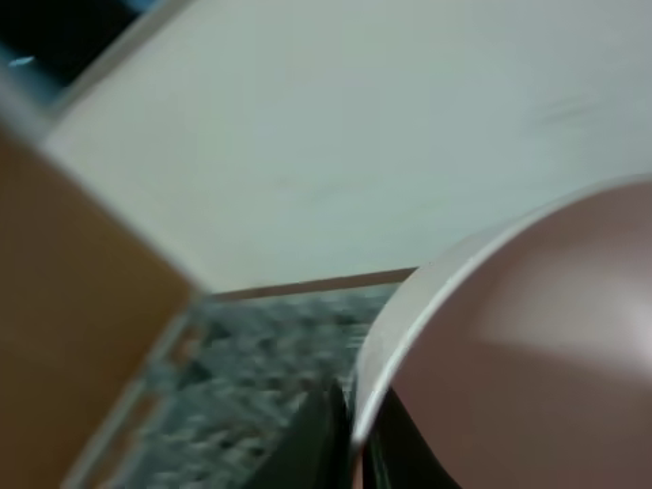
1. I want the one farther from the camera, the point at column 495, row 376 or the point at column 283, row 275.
The point at column 283, row 275.
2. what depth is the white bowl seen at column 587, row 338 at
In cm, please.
11.8 cm.
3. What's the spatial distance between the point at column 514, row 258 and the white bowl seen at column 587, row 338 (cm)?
3.4 cm.
